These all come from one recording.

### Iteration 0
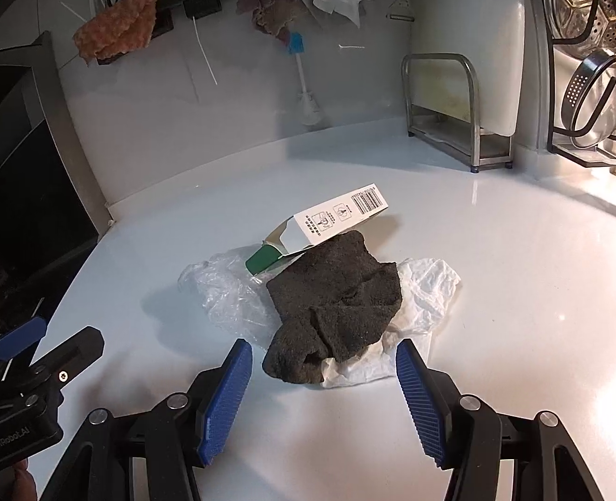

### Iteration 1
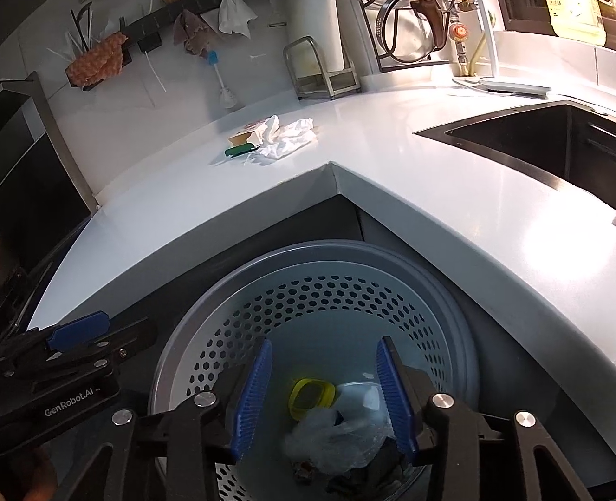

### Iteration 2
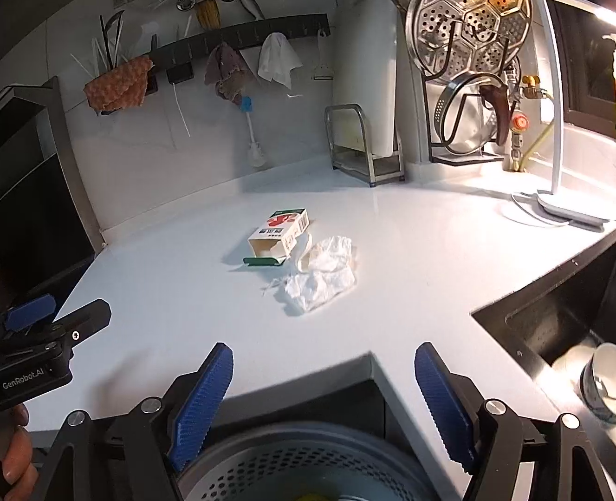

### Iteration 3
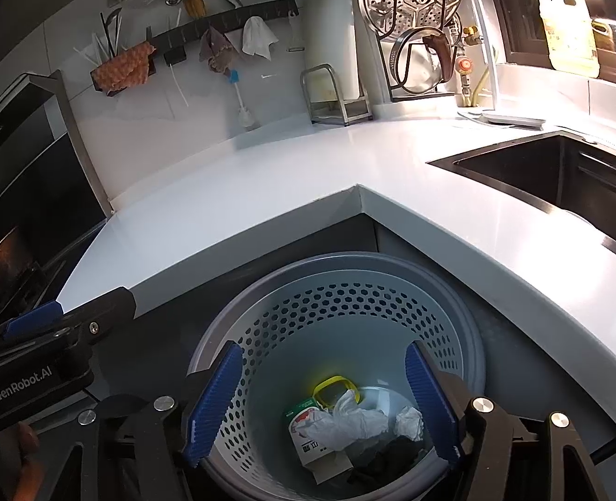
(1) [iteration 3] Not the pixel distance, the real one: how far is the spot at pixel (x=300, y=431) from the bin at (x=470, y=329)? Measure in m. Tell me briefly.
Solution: Straight line: 0.247 m.
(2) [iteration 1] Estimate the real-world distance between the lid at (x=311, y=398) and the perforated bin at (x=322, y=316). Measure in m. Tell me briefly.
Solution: My estimate is 0.141 m.
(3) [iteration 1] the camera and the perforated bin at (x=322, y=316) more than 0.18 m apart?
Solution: Yes.
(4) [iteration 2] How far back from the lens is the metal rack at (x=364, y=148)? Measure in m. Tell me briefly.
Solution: I'd say 0.543 m.
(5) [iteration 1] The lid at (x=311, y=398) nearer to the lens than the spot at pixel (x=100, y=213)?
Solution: Yes.
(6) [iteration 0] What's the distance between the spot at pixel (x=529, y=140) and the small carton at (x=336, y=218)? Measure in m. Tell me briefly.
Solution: Looks like 0.340 m.
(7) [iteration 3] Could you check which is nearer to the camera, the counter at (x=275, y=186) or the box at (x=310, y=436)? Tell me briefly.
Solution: Going with the box.
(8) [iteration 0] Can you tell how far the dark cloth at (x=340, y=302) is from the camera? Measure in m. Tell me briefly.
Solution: Roughly 0.175 m from the viewpoint.
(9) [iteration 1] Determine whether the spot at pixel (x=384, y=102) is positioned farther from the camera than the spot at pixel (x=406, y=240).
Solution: Yes.
